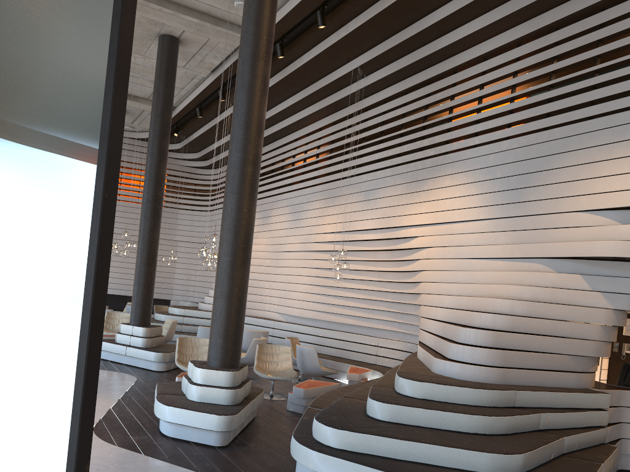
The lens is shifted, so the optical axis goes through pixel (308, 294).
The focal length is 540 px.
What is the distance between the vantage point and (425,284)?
27.3ft

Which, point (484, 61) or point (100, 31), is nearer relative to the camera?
point (100, 31)

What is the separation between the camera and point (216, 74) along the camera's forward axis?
11.4m

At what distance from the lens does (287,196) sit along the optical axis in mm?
12798

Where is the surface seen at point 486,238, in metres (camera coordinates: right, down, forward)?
(2.41, -0.76, 7.35)

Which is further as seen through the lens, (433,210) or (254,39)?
(433,210)

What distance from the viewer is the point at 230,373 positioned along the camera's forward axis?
5812mm

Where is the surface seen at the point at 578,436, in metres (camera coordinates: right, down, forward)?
(2.61, 1.38, 5.26)

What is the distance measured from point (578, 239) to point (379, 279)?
167 inches

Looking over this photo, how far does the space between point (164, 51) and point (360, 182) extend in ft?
13.9

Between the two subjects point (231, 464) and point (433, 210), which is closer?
point (231, 464)

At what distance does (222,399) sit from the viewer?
18.8ft

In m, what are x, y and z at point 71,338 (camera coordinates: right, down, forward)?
(-0.59, 0.11, 1.34)

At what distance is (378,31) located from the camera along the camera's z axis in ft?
27.6

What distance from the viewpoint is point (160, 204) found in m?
9.91

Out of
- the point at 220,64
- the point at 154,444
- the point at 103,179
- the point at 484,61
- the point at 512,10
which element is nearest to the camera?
the point at 103,179

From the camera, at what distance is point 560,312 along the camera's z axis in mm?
5987

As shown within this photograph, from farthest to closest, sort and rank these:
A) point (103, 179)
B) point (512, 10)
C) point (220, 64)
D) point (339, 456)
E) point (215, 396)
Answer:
point (220, 64)
point (512, 10)
point (215, 396)
point (339, 456)
point (103, 179)

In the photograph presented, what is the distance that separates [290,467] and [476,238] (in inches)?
166

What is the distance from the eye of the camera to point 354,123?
10.7 metres

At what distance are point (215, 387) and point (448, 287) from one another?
3696mm

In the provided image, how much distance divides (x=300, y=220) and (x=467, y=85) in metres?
5.05

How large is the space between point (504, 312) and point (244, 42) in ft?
13.8
